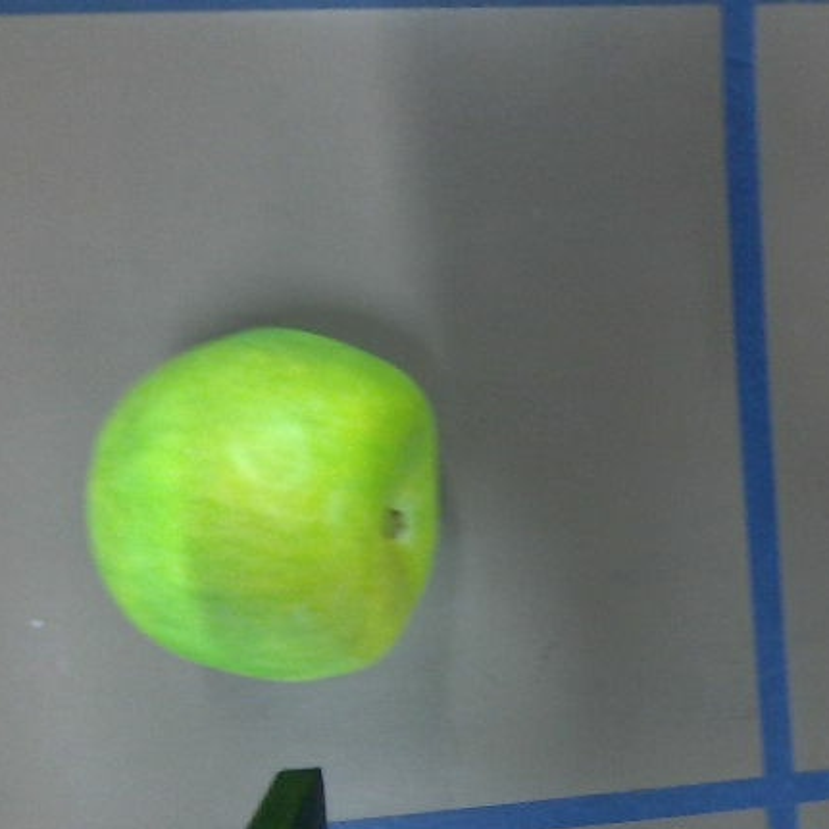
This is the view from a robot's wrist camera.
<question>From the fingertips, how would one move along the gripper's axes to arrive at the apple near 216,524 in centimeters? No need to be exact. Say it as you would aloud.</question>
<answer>left by eight centimetres; up by four centimetres; forward by four centimetres</answer>
